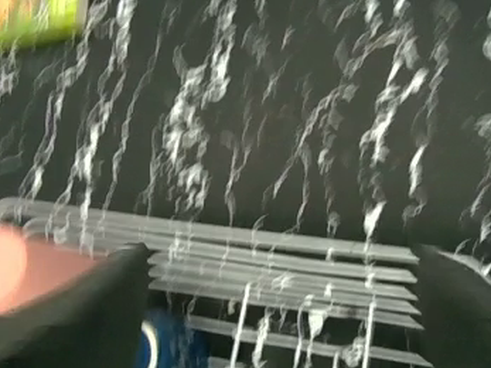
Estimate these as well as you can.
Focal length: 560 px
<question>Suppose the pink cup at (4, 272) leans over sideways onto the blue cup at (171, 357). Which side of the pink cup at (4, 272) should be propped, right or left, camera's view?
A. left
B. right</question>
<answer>B.</answer>
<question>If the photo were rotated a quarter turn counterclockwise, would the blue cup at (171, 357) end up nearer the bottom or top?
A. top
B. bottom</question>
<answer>B.</answer>
